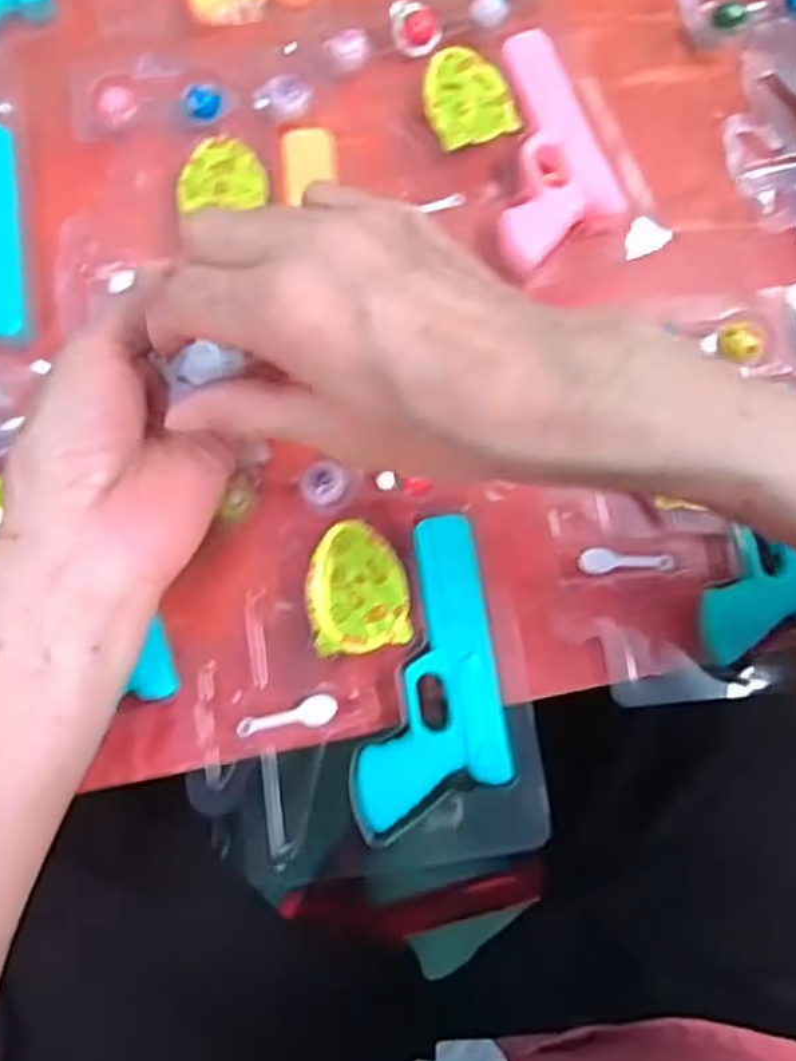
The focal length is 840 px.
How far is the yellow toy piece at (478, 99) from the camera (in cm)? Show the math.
Edges: (448, 46), (481, 145)
Real size ≈ 5.1 cm
Apparent size = sqrt((481 - 448)^2 + (145 - 46)^2) = 104 px
Distance = focal length * real size / apparent size = 840 * 5.1 / 104 = 41.2 cm
